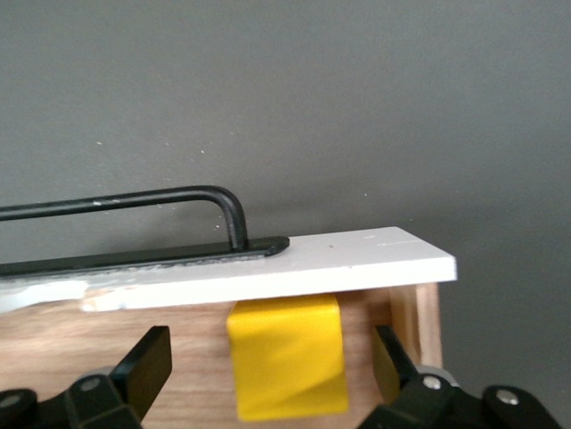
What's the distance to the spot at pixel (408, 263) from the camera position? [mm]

123 millimeters

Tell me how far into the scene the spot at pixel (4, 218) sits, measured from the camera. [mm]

159 millimeters

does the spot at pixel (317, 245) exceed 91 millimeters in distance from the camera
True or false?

true

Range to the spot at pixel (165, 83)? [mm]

295 millimeters

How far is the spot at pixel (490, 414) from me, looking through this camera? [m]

0.09 meters

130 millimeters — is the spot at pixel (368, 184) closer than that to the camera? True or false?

false

